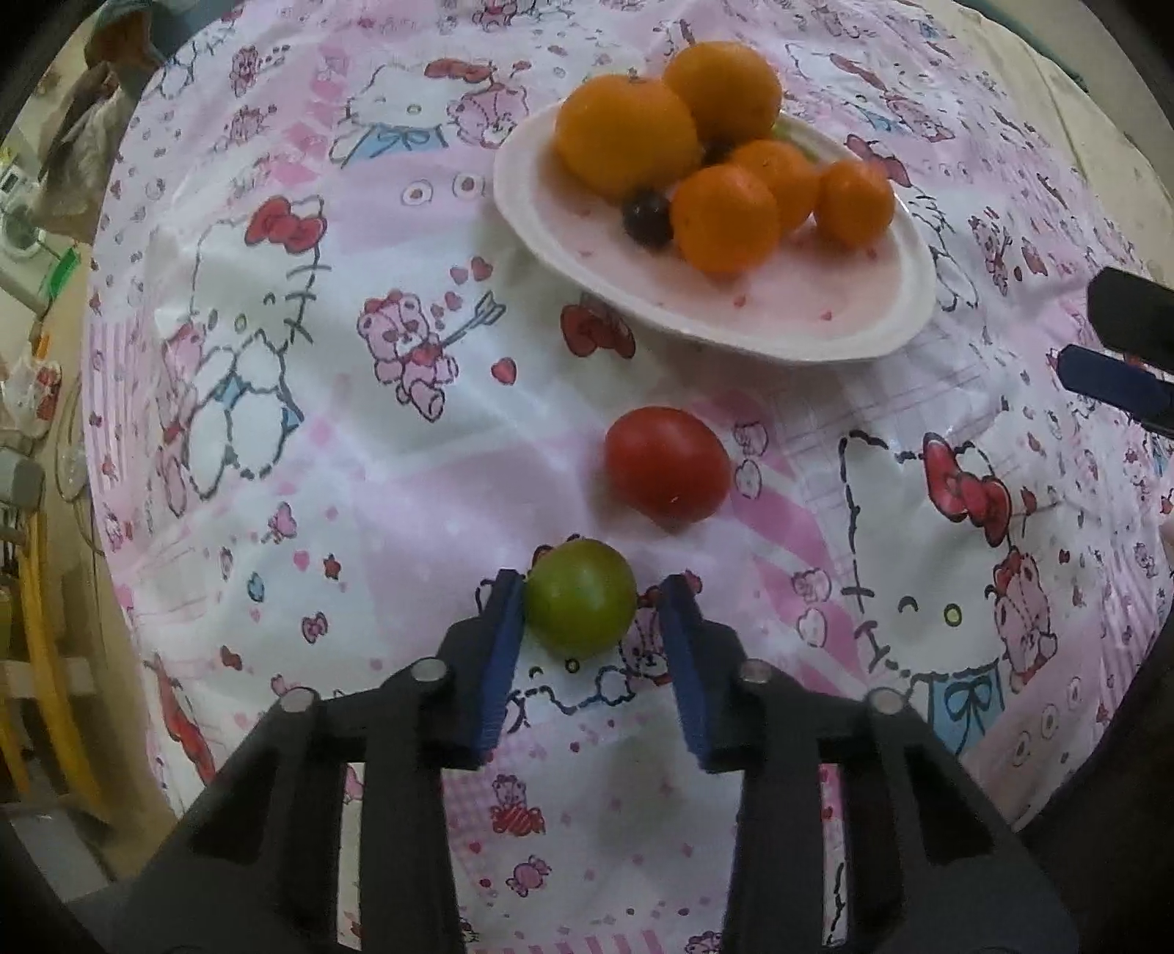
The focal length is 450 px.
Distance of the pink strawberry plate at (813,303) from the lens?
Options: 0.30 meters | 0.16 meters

0.16 meters

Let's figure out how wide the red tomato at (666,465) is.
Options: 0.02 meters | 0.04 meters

0.04 meters

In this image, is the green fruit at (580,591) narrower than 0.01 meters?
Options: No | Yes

No

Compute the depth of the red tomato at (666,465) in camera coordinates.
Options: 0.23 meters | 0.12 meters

0.12 meters

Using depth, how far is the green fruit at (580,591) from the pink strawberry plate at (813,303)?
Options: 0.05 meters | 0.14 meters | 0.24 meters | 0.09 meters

0.14 meters

